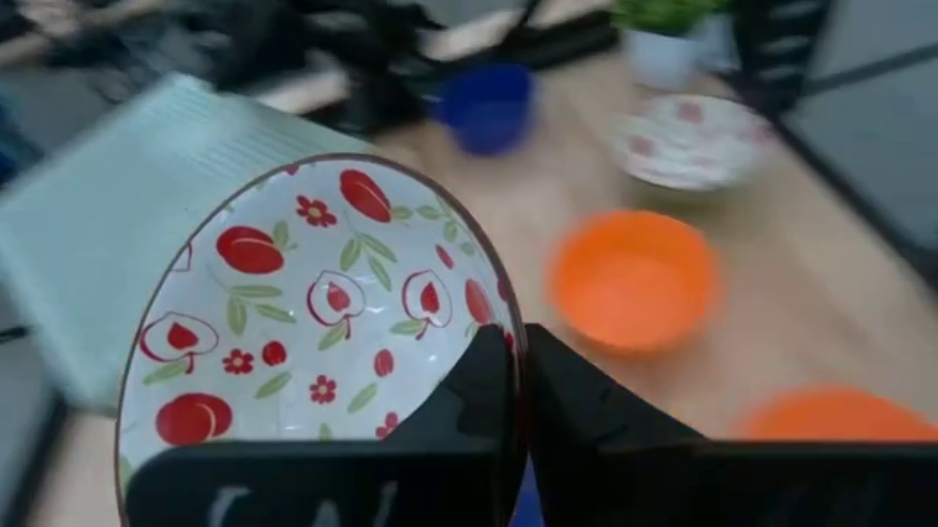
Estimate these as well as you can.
In a right-to-left scan of the image, is the potted plant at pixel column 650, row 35 met before or after the midpoint?
a. after
b. before
b
Should the camera pan left to bring the potted plant to the centre of the shot?
a. no
b. yes
a
Which side of the image centre has room free of the orange bowl at pixel column 633, row 271, right or left?
a. left
b. right
a
